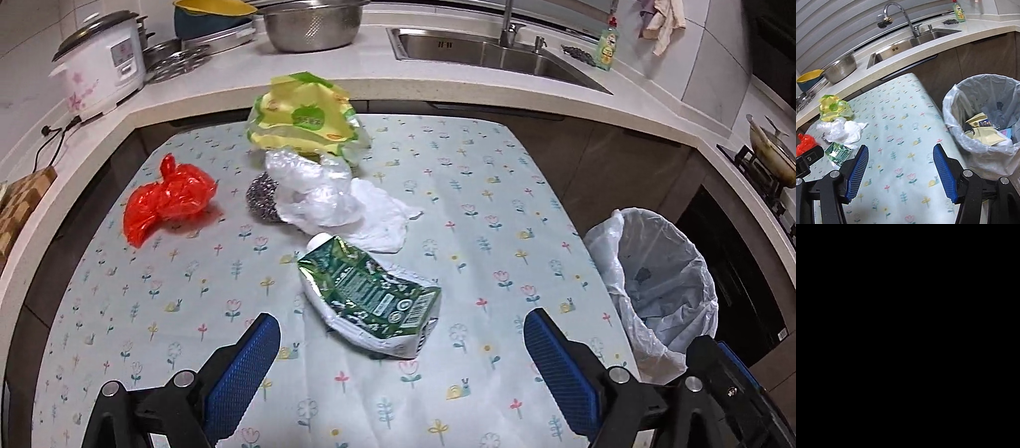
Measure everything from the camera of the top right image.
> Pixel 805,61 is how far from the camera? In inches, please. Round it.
36 in
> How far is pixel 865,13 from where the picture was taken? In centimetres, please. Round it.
84 cm
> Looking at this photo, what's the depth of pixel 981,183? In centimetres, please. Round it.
6 cm
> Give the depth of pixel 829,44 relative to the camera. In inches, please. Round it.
36 in
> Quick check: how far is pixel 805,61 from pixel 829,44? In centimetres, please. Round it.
31 cm
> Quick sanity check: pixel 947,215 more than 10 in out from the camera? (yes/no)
No
